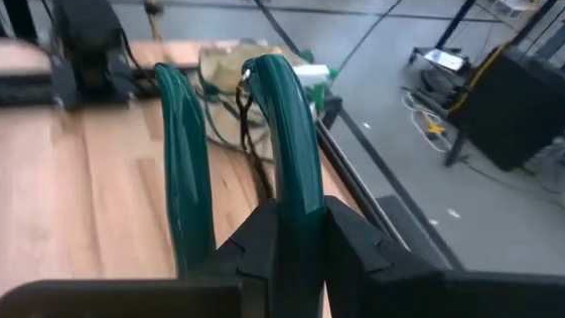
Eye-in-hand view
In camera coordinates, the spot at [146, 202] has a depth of 0.4 m.
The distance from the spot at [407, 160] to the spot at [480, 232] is 0.6 m.
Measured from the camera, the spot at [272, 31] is 2.7 m away.
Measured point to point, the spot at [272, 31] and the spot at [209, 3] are 0.6 m apart.
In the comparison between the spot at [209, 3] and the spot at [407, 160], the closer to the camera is the spot at [407, 160].
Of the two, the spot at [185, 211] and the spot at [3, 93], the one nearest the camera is the spot at [185, 211].
